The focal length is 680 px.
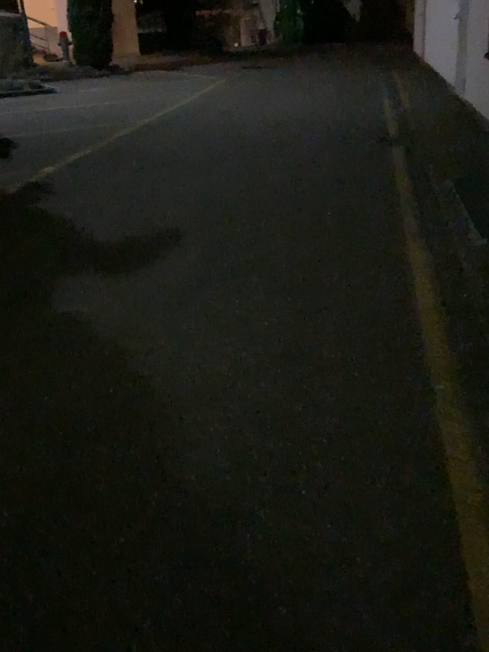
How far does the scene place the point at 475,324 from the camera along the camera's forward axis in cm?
305

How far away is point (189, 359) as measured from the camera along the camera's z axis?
2.87m

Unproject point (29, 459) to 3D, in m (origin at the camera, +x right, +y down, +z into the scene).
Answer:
(-0.71, 0.44, 2.29)

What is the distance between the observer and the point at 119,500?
6.84 ft

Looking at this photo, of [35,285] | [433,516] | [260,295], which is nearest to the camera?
[433,516]

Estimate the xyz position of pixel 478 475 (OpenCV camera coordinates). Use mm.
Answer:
(726, 462, 2124)

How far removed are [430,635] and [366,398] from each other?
1066mm

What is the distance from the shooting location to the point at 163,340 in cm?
305

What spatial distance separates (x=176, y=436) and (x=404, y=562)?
899 millimetres

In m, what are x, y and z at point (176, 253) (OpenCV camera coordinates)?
(-0.40, -0.43, 4.07)

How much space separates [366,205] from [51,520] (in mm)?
3404

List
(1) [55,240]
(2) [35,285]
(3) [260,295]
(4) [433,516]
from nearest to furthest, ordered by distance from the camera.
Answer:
(4) [433,516] → (3) [260,295] → (2) [35,285] → (1) [55,240]

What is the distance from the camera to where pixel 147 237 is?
435 cm

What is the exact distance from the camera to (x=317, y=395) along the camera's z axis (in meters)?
2.60

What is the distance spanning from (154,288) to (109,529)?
5.93ft

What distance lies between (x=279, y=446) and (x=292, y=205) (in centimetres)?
284

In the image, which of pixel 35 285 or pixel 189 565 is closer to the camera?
pixel 189 565

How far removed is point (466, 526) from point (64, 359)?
5.80 feet

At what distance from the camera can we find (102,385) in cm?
272

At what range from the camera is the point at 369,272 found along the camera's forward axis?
12.1ft

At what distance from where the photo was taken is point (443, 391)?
8.47ft

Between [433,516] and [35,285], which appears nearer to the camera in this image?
[433,516]

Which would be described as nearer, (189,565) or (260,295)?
(189,565)
